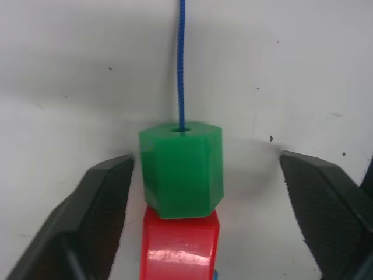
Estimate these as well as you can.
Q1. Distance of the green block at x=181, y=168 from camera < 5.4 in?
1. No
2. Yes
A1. 2.

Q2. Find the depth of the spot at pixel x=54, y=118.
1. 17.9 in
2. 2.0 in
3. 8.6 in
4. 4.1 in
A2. 4.

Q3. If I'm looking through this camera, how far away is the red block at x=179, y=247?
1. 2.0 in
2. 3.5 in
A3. 2.

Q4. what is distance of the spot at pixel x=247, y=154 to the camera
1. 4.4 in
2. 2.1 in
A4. 1.

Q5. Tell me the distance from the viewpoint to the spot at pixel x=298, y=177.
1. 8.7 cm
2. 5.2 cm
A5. 1.

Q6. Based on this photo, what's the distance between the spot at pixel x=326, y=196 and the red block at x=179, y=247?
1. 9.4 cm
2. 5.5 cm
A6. 2.

